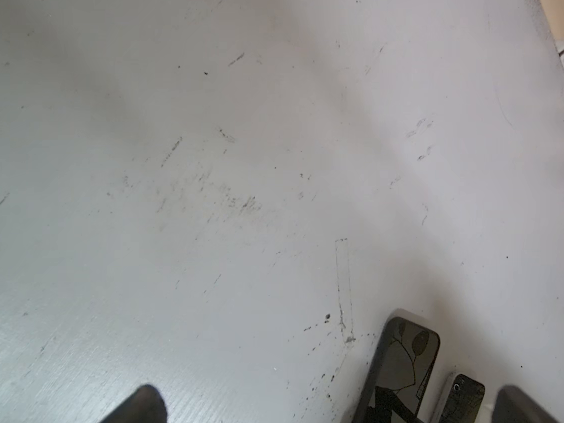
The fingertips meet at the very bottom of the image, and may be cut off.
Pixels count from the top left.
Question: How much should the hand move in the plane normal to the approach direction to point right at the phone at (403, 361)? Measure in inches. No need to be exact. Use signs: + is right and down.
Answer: 3, 7

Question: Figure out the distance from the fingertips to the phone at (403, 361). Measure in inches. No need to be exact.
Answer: 10

